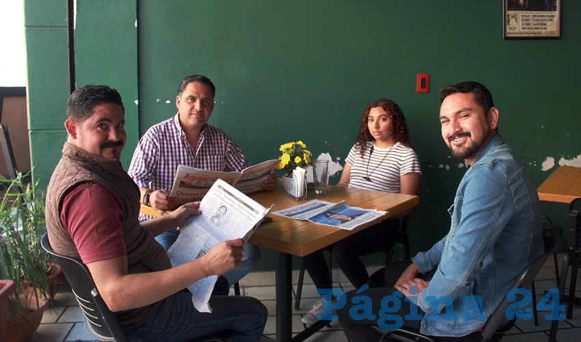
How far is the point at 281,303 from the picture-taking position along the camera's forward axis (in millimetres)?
1723

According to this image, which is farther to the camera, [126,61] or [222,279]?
[126,61]

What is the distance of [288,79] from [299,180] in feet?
3.77

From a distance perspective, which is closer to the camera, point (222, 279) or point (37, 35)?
point (222, 279)

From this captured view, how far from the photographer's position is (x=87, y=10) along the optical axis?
2.64 meters

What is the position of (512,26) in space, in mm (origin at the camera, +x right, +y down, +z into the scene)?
(1698, -1103, 3164)

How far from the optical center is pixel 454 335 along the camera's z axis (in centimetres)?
125

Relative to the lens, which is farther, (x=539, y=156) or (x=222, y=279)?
(x=539, y=156)

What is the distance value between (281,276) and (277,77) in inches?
65.5

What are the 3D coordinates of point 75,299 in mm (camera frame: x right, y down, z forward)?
(-1380, 827, 2660)

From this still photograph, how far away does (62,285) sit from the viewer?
9.15 ft

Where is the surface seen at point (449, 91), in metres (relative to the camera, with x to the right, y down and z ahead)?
(0.56, -0.28, 1.46)

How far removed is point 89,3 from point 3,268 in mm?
1658

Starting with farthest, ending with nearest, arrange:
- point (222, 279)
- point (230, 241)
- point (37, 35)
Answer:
point (37, 35) > point (222, 279) > point (230, 241)

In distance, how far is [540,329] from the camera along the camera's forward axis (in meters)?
2.37

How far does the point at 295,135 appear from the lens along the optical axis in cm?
303

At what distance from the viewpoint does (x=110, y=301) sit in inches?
41.8

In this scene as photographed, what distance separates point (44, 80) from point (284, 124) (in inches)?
62.0

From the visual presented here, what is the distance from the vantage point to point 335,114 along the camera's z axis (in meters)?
3.06

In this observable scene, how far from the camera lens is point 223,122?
2.92 metres

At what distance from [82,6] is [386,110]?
206cm

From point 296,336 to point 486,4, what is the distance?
8.99ft

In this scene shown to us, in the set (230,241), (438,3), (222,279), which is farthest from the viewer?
(438,3)
